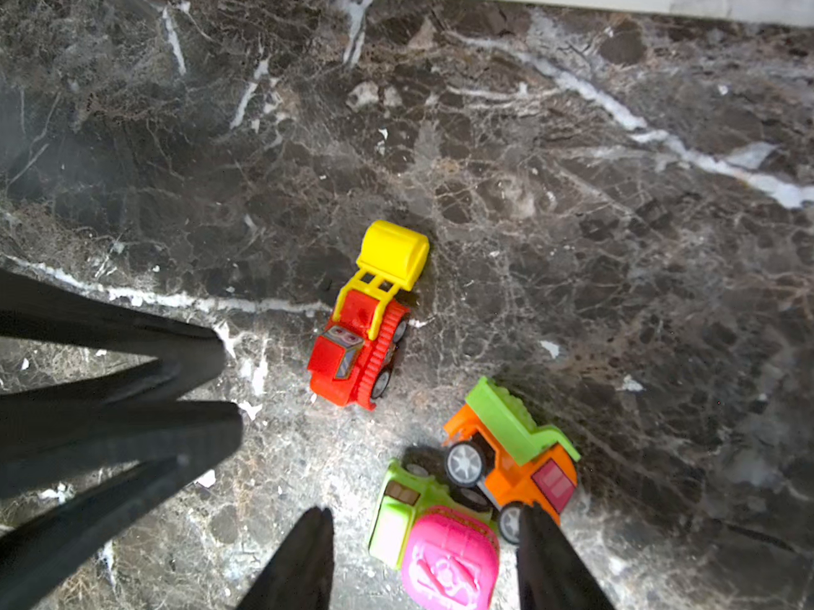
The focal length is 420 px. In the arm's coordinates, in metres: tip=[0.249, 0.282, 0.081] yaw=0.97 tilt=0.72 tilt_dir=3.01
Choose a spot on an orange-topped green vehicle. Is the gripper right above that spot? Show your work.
Orange-topped green vehicle: pixel (508, 456)
Spot straight below the gripper: (466, 477)
Gap right in the picture ≈ 0.012 m
Gap up in the picture ≈ 0.006 m
Picture right, in the arm's axes = (cos(yaw), sin(yaw)) = (cos(0.97), sin(0.97)) = (0.565, 0.825)
Picture up, in the arm's axes = (-sin(yaw), cos(yaw)) = (-0.825, 0.565)
Move = gap right × picture right + gap up × picture up = 0.012 × (0.565, 0.825) + 0.006 × (-0.825, 0.565) = (0.002, 0.013) m
Goal = tip + move = (0.249, 0.282) + (0.002, 0.013) = (0.251, 0.295) m
Length of the move = √(0.002² + 0.013²) = 0.013 m
Lined up (within 0.02 m)? 0.013 < 0.02, so yes
